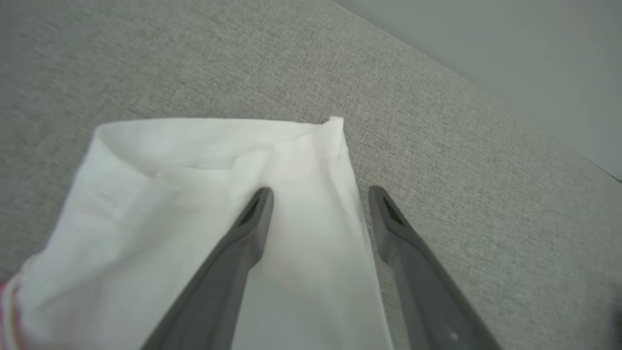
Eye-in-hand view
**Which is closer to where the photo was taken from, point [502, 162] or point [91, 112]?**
point [91, 112]

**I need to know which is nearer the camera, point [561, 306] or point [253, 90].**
point [253, 90]

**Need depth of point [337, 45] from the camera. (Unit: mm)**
150

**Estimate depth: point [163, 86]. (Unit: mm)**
112

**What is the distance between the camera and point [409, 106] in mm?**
154

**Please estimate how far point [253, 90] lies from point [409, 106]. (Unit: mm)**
99

